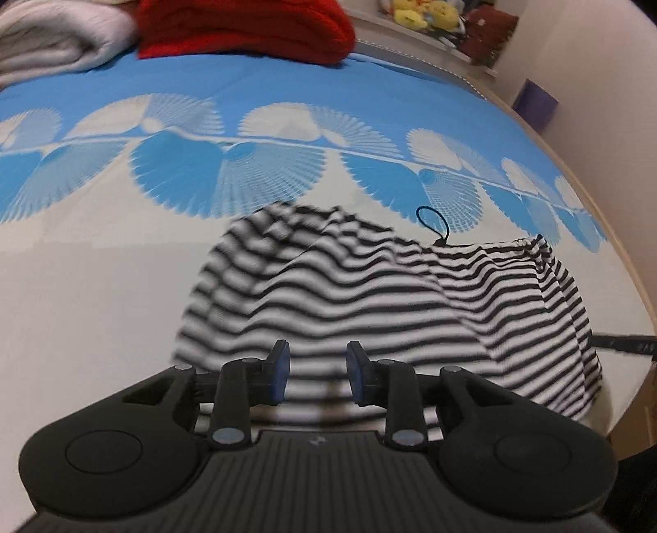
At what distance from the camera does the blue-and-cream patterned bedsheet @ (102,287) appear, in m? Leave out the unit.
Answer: 0.215
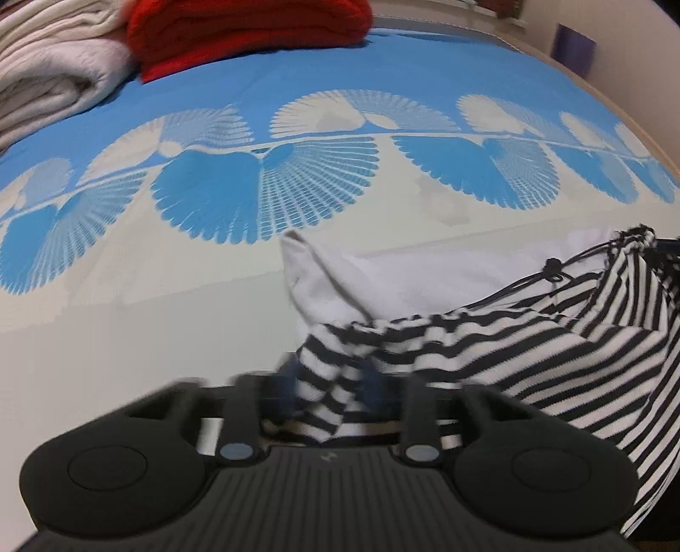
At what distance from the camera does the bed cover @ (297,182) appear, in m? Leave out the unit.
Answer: 0.295
